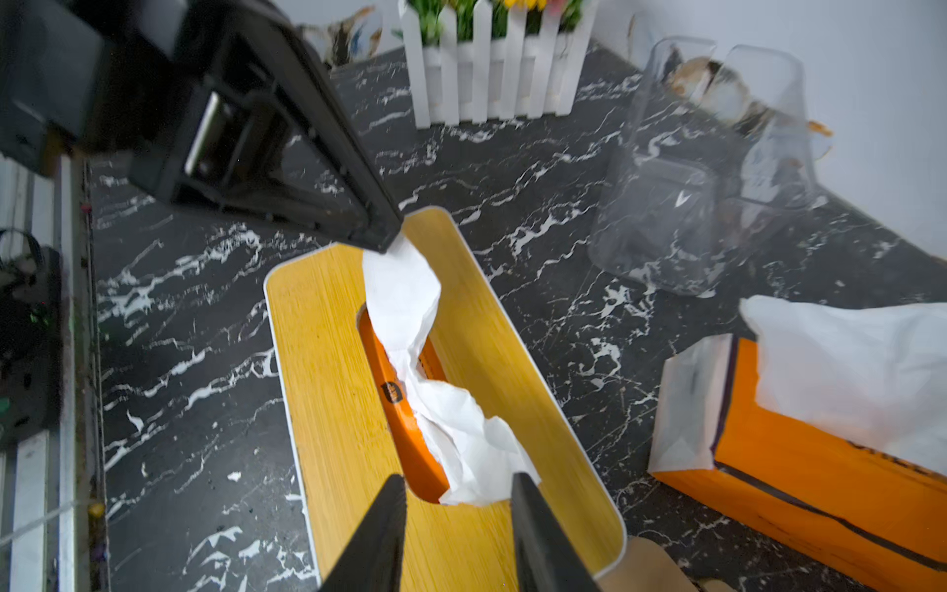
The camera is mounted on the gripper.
In this image, the depth of the tissue box near column 840, row 500 is roughly 16 cm.
Relative to my fingers, the tissue box near column 840, row 500 is on my right.
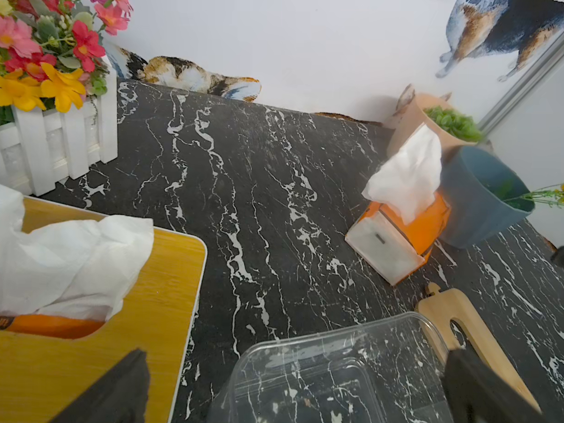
In this image, the depth of the white tissue near column 404, row 183 is roughly 43 cm.
Relative to my fingers, the white tissue near column 404, row 183 is on my right.
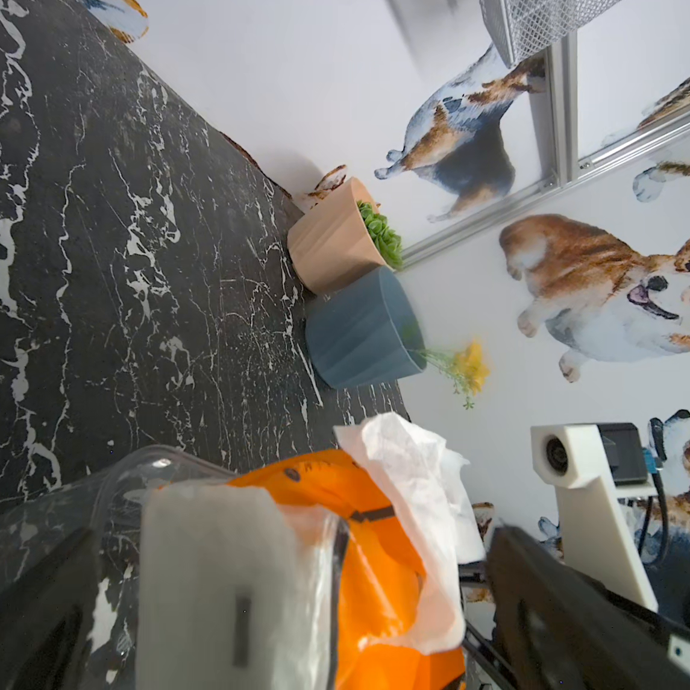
In this image, the depth of the blue pot near column 363, row 334 is roughly 47 cm.
Relative to my fingers, the blue pot near column 363, row 334 is on my right.
